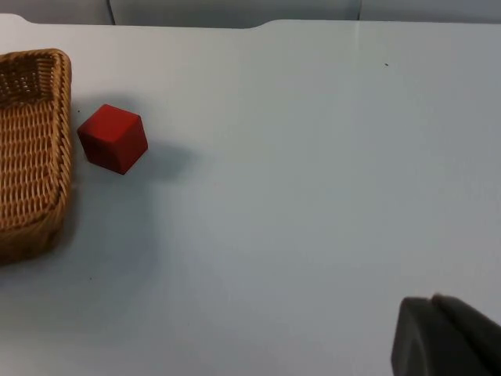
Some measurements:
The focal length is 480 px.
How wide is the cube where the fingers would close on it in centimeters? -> about 7.8 cm
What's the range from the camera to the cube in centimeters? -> about 50.3 cm
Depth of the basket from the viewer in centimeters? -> about 54.9 cm
